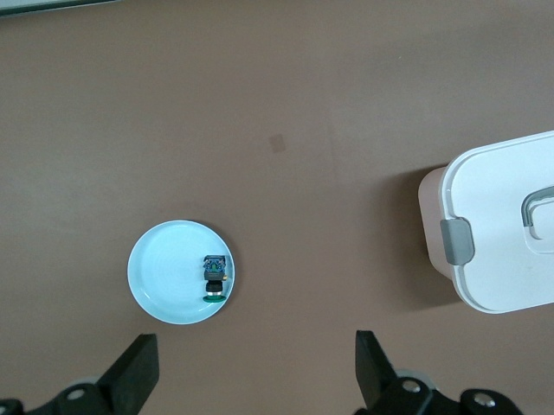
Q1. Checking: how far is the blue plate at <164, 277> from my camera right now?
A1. approximately 598 millimetres

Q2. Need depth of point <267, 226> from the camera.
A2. approximately 602 millimetres

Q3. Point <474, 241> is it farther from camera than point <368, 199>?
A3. no

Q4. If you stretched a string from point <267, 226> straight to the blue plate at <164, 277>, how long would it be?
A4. approximately 207 millimetres

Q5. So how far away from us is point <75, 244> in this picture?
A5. approximately 592 millimetres

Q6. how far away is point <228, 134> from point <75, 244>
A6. approximately 334 millimetres

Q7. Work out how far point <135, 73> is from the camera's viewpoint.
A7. approximately 579 millimetres

